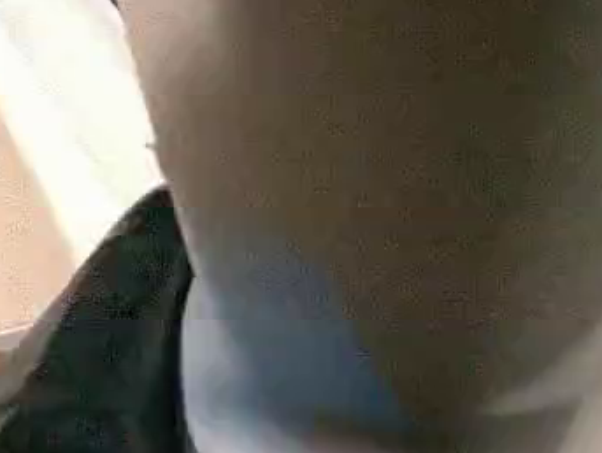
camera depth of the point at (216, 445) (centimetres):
7.9
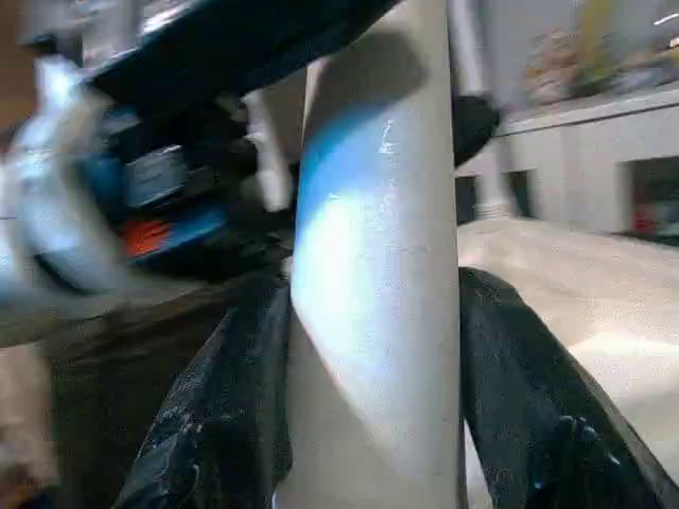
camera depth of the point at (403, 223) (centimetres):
9.3
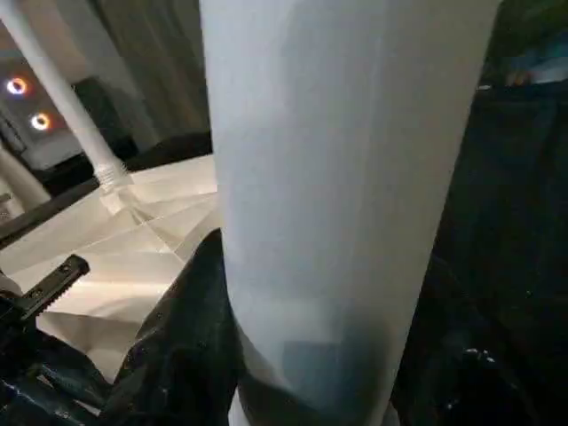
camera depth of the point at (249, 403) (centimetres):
8.0
